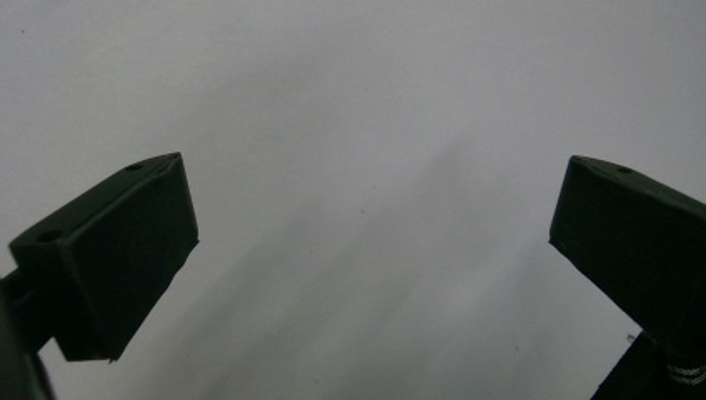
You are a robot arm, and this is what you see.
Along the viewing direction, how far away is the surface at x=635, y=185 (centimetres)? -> The depth is 6.8cm.
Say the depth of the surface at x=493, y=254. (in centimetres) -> Roughly 13.3cm from the viewpoint.
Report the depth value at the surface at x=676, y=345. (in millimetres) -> 60mm or so.
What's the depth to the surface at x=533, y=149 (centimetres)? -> It's roughly 14.6cm from the lens.
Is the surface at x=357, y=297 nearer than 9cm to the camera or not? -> no
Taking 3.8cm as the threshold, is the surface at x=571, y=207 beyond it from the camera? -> yes
